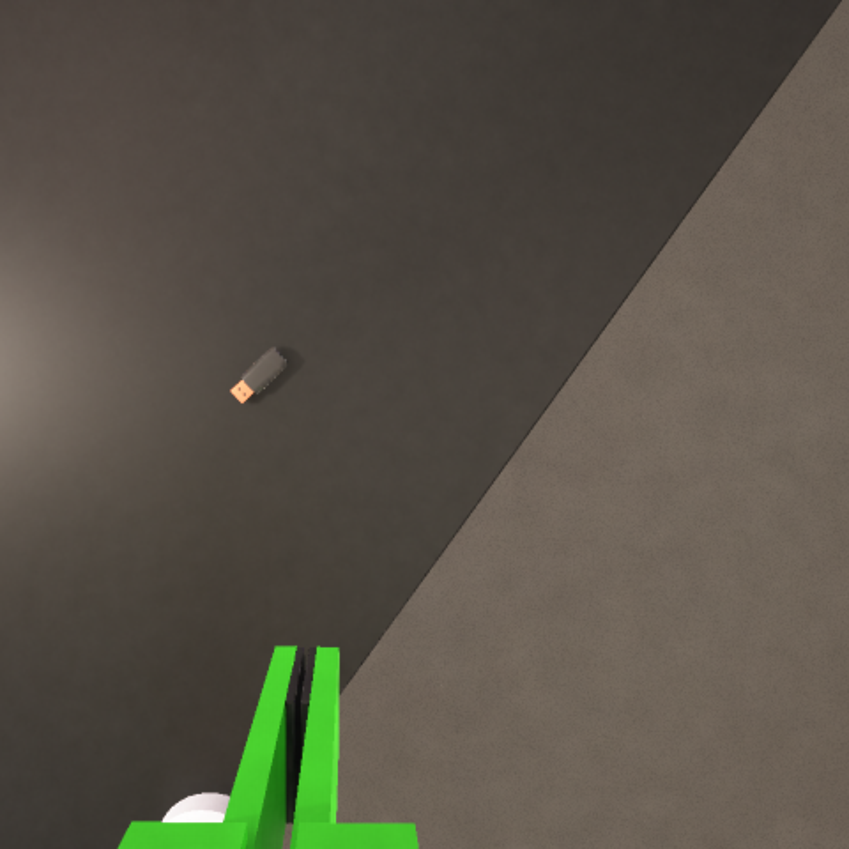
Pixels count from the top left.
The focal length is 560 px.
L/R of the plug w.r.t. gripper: left
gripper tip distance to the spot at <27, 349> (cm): 37.4
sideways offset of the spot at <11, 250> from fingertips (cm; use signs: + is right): -23.1
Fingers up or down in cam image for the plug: up
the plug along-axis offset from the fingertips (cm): 26.2
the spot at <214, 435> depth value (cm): 40.2
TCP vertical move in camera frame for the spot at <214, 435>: up
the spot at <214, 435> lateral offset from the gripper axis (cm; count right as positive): -8.7
